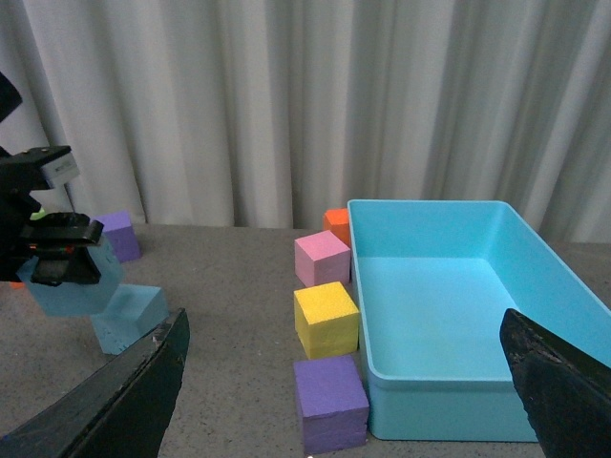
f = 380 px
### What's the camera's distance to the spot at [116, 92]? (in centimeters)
61.1 centimeters

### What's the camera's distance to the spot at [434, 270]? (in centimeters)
58.7 centimeters

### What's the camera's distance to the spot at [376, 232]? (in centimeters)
59.7 centimeters

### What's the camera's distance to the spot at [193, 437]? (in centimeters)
36.0 centimeters

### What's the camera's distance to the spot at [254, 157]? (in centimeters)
65.5 centimeters

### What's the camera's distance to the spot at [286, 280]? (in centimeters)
56.8 centimeters

